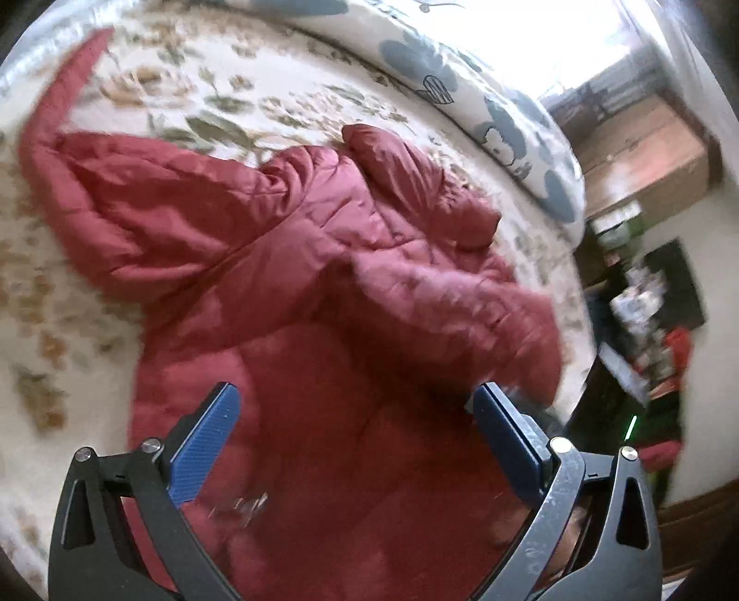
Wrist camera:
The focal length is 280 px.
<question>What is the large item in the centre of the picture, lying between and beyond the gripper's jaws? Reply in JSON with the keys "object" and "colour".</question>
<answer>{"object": "quilted jacket", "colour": "red"}</answer>
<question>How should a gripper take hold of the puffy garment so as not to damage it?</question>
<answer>Pinch a fold gently and lift slowly.</answer>
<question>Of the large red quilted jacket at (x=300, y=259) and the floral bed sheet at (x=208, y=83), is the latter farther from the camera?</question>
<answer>Yes</answer>
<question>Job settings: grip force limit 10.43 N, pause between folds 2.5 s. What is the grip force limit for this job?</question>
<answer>The grip force limit is 10.43 N.</answer>
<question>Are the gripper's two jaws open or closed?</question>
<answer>The gripper's two jaws are open, with a wide gap between them.</answer>
